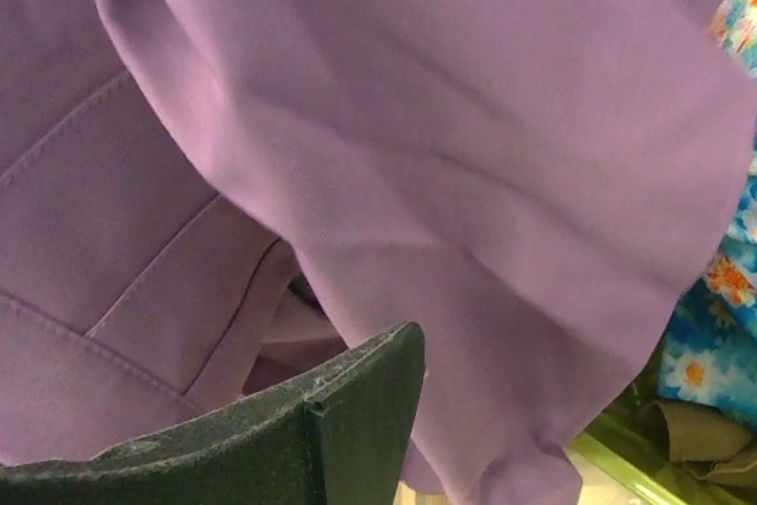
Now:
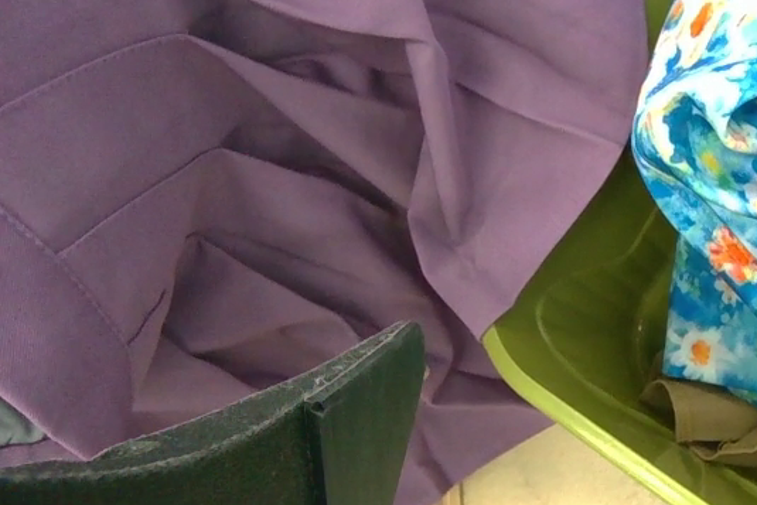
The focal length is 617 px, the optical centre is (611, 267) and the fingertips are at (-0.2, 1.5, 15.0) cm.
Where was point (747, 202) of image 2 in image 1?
[745, 230]
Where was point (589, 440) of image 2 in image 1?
[590, 456]
